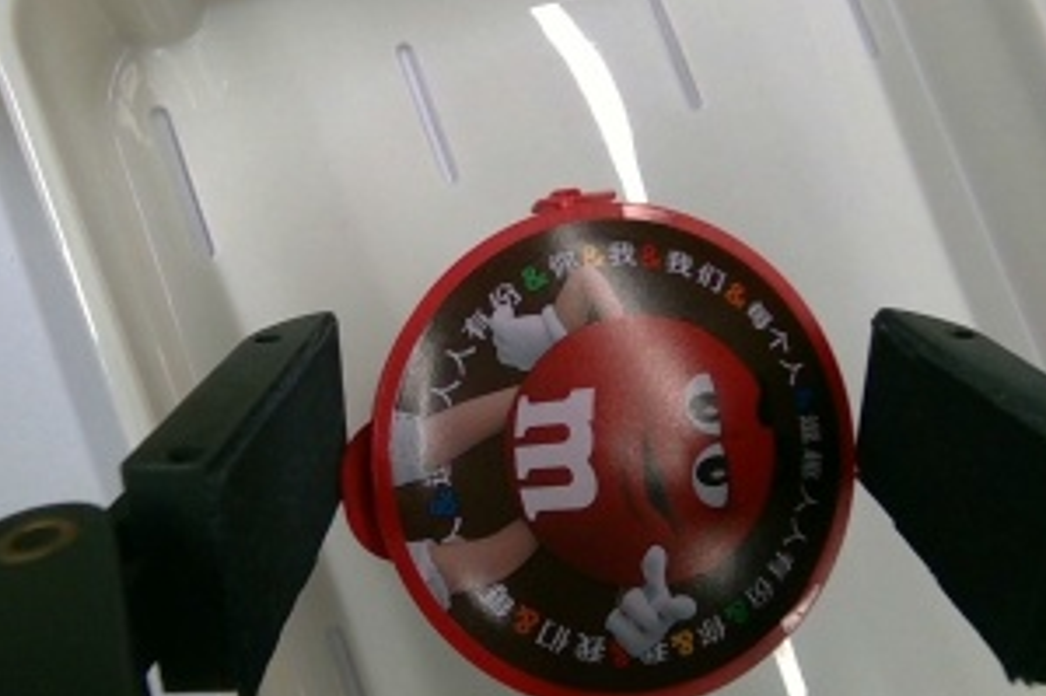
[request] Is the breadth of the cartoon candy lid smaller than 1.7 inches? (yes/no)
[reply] no
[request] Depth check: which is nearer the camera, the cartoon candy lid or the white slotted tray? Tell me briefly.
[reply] Looks like the cartoon candy lid.
